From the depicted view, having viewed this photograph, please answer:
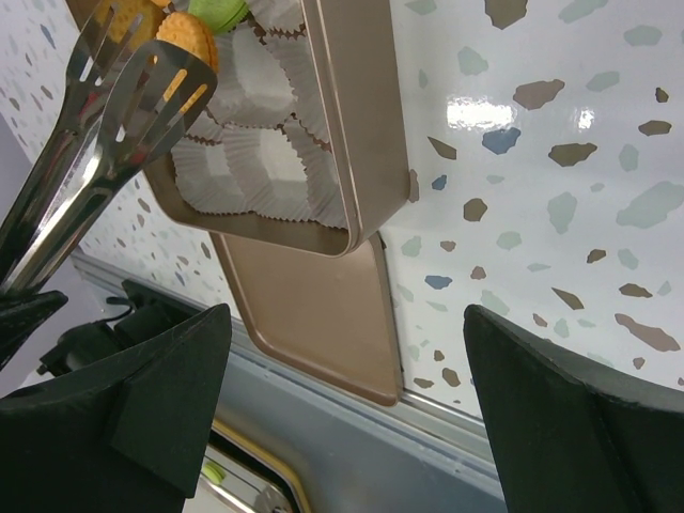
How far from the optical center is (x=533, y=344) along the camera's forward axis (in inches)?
3.99

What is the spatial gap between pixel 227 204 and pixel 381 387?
205mm

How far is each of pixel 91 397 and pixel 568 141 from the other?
198mm

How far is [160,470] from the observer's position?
0.093 m

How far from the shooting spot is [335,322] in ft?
1.197

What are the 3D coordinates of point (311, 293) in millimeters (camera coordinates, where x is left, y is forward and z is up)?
(33, 362, -26)

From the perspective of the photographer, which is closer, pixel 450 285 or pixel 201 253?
pixel 450 285

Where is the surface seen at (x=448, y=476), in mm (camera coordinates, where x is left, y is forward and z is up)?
(-92, 390, -199)

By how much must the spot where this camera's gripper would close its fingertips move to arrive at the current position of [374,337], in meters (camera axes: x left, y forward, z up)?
(-0.021, 0.193, -0.042)

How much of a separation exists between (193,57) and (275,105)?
76mm

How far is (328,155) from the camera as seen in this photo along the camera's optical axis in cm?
23.8

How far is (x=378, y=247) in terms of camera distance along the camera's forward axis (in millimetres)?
283

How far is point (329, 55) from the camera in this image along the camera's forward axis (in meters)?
0.170

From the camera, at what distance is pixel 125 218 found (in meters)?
0.515

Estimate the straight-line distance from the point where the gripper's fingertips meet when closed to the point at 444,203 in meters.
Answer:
0.119

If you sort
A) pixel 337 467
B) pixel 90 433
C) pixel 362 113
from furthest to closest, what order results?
1. pixel 337 467
2. pixel 362 113
3. pixel 90 433

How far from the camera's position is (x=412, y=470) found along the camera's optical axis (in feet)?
1.393

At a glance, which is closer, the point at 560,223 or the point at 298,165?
the point at 560,223

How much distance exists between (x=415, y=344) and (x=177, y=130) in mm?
219

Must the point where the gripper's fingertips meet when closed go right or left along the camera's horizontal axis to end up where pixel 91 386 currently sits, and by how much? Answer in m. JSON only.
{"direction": "left", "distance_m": 0.045}

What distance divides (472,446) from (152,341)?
0.313 meters

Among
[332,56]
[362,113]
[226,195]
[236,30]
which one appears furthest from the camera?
[226,195]

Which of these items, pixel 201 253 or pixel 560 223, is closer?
pixel 560 223

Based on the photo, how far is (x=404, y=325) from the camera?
0.318 m

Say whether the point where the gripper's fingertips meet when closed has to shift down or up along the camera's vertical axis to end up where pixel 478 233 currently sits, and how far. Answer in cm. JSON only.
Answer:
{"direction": "up", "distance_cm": 3.5}

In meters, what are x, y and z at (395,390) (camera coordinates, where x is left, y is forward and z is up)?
(-0.038, 0.352, -0.107)

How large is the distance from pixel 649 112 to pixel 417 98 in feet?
0.333
